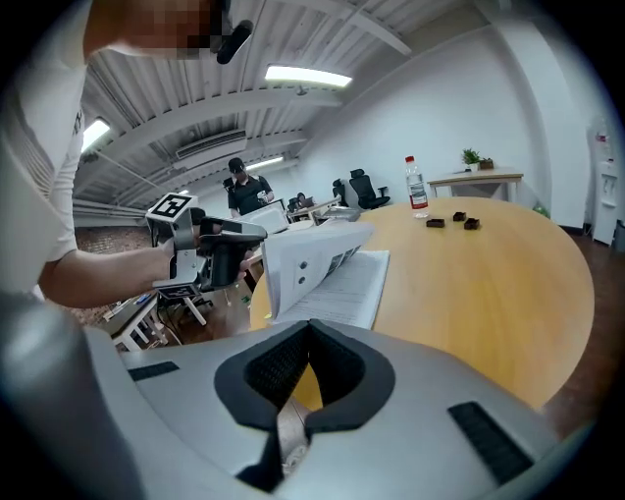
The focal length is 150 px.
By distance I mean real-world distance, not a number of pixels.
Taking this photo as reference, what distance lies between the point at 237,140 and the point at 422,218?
135.13 inches

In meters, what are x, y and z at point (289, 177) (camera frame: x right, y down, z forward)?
(-0.815, -2.640, 5.024)

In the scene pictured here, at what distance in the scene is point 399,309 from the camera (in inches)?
7.65

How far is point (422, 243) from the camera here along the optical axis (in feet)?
1.087

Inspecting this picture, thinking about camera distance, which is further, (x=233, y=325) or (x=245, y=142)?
(x=245, y=142)

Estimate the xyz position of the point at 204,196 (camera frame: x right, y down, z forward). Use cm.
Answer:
(-348.2, -170.9, 400.0)

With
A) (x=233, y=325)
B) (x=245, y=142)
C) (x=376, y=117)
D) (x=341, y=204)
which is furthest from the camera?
(x=341, y=204)

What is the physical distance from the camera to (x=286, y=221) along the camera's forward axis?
4.216 feet

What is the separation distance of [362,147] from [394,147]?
0.737 metres

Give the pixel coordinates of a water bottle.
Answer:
(413, 188)

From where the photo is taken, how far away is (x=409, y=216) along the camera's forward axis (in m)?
0.546

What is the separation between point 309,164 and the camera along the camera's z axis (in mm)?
4346

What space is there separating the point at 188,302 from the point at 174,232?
2.058 meters

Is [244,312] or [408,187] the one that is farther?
[244,312]

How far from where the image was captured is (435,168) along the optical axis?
1.792 meters

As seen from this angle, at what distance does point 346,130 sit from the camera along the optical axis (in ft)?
8.824

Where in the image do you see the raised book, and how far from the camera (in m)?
[341, 284], 0.282 m

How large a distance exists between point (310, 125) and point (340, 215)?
4179mm

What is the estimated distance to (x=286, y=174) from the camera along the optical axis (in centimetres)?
496.5
